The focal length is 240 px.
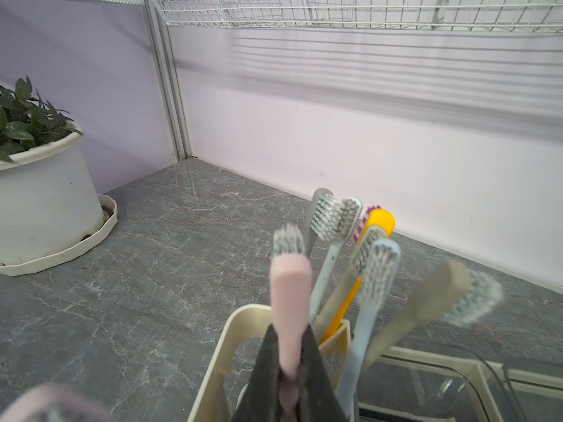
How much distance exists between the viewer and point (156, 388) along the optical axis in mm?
216

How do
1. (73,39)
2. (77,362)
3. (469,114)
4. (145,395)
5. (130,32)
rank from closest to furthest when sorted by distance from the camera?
(145,395) < (77,362) < (469,114) < (73,39) < (130,32)

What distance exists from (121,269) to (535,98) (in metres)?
0.536

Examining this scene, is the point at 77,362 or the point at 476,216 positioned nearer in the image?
the point at 77,362

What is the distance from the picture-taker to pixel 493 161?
299 millimetres

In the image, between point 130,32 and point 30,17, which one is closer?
point 30,17

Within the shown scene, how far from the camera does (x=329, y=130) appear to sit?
40.2 cm

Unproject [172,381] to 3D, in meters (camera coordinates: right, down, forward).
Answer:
(-0.099, 0.144, 0.220)

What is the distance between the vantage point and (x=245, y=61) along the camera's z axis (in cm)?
43.4

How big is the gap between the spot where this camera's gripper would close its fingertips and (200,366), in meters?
0.179

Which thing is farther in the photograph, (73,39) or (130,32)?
(130,32)

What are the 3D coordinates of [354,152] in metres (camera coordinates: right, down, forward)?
(0.122, -0.092, 0.392)

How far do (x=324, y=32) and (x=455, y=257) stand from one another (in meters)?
0.366

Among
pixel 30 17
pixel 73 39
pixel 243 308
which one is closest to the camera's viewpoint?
pixel 243 308

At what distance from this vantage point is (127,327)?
0.848ft

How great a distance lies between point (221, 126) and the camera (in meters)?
0.530

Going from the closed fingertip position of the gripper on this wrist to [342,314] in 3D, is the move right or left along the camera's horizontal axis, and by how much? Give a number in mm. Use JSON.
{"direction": "right", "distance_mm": 27}

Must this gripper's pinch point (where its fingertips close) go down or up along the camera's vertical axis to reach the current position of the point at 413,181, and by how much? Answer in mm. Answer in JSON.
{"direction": "up", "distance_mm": 91}

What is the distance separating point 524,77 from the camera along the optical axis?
25.6 cm

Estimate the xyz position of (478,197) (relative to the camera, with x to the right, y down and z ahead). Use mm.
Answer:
(272, -18, 322)

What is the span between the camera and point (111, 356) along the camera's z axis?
0.236 metres

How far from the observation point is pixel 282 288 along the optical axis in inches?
2.46

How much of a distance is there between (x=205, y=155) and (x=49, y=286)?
384 mm

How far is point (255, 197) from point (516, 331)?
401mm

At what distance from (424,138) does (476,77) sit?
0.270 feet

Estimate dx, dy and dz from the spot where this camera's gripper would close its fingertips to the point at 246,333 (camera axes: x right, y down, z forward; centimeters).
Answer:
(-2.5, 2.5, 5.9)

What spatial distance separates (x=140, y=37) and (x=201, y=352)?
22.33 inches
